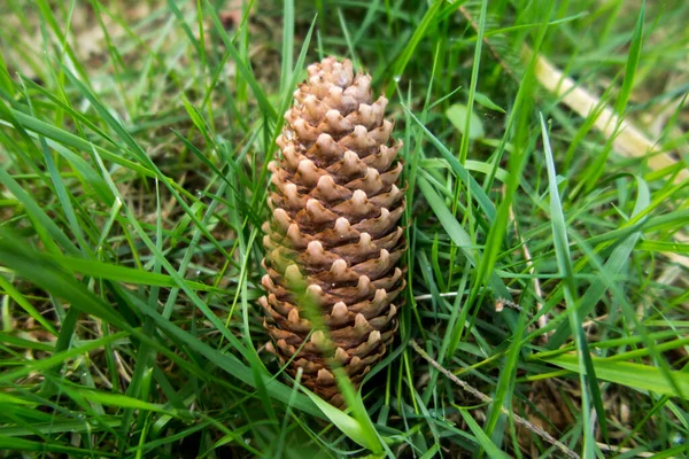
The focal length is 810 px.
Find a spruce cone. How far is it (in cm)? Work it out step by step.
Pixel: (335, 230)
Endpoints: (332, 402), (342, 61)
Span in the image = sqrt((342 - 332)**2 + (402 - 61)**2) = 341 px
Real span ~ 10.3 cm
Depth = focal length * real span / span in the image = 810 * 10.3 / 341 = 24.5 cm
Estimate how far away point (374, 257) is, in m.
0.245
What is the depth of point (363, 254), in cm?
24.3
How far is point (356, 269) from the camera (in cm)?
24.2
